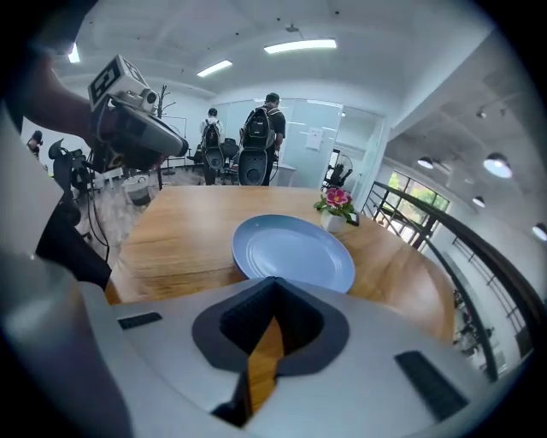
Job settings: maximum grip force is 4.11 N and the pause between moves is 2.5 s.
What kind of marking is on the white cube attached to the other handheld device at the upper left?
A black-and-white square marker pattern
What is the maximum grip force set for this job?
The maximum grip force is 4.11 N.
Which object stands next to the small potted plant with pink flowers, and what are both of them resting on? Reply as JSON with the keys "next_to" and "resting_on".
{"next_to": "blue plate", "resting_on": "wooden table"}
Which one is more distant from the lens: the point at (x=299, y=109) or the plate seen at (x=295, y=252)?
the point at (x=299, y=109)
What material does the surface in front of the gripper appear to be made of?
Light brown wood
